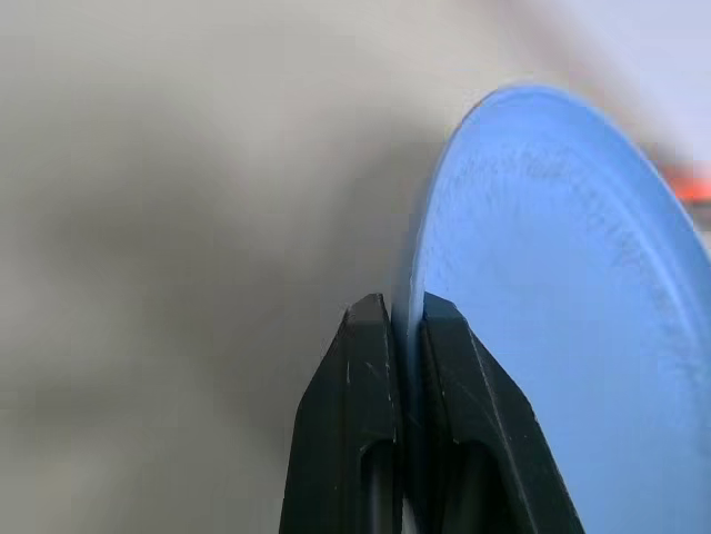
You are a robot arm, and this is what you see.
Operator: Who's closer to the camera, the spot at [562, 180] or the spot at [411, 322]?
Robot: The spot at [411, 322].
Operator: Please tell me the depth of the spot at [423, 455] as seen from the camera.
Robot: 2.7 inches.
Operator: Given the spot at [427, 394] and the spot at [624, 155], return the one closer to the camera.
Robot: The spot at [427, 394].
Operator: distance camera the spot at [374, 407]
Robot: 2.5 inches.
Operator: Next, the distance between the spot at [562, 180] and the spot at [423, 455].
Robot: 5.7 inches.
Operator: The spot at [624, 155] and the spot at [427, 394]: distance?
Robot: 6.9 inches.
